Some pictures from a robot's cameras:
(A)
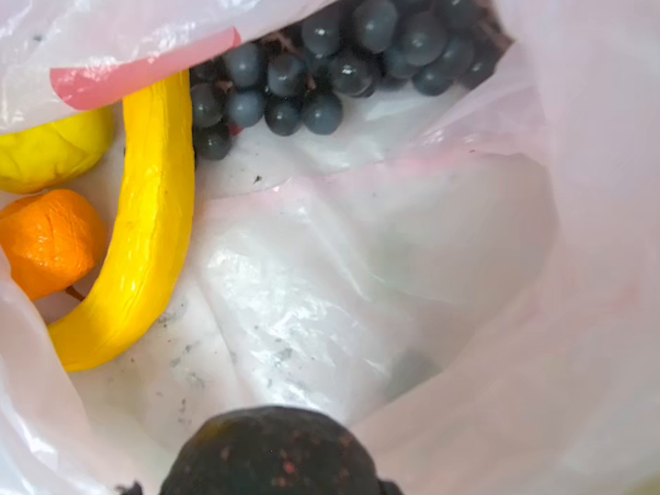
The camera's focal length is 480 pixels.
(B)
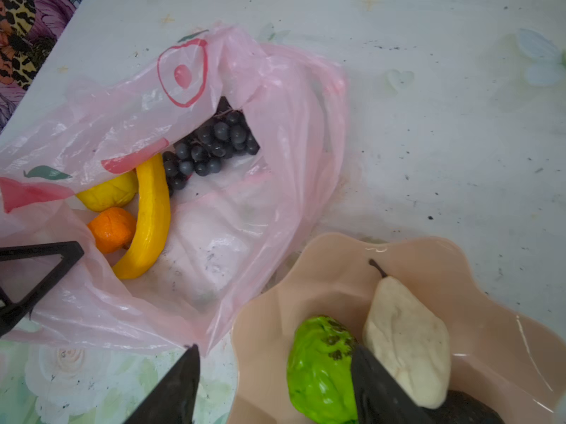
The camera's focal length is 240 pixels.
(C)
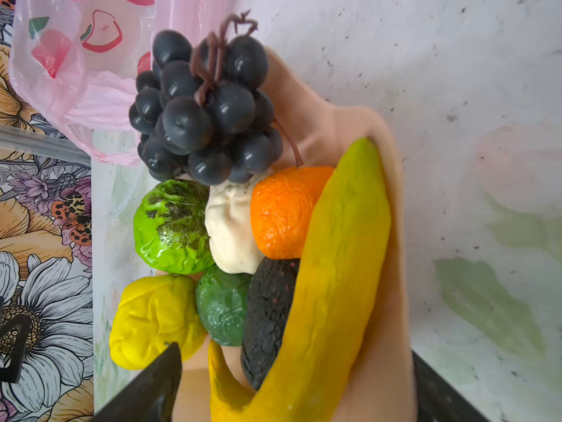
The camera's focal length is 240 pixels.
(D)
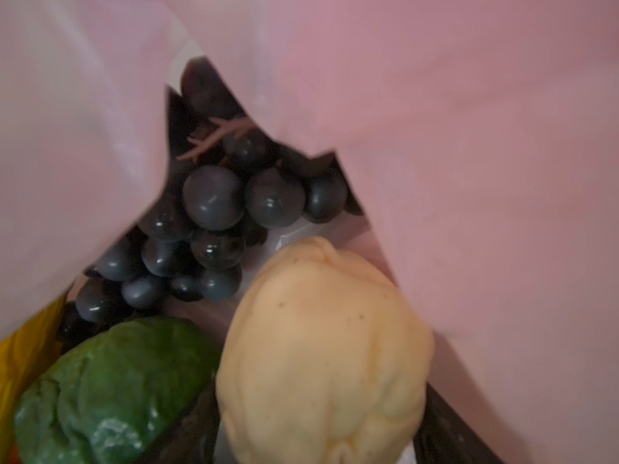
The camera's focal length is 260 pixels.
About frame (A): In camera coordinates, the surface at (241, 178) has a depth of 23.3 cm.
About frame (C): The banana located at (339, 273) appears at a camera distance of 7.2 cm.
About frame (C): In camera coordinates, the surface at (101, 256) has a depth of 56.9 cm.
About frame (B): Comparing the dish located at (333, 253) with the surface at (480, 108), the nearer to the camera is the dish located at (333, 253).
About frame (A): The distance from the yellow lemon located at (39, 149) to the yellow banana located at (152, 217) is 6.4 cm.
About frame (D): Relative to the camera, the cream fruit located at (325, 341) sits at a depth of 6.5 cm.
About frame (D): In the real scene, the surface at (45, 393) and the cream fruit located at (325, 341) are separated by 10.1 cm, point to point.
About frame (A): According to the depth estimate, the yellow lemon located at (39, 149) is 19.5 cm from the camera.
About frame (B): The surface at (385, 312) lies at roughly 19.4 cm from the camera.
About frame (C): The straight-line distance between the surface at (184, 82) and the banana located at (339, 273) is 9.1 cm.
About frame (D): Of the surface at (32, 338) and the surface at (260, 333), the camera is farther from the surface at (32, 338).
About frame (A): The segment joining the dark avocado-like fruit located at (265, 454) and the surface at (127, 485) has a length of 11.6 cm.
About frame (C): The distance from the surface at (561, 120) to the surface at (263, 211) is 13.7 cm.
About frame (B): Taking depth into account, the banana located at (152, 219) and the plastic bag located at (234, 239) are 9.2 cm apart.
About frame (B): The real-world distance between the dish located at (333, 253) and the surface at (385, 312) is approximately 6.1 cm.
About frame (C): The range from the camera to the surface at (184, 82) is 9.9 cm.
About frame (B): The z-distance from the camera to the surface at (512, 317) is 18.4 cm.
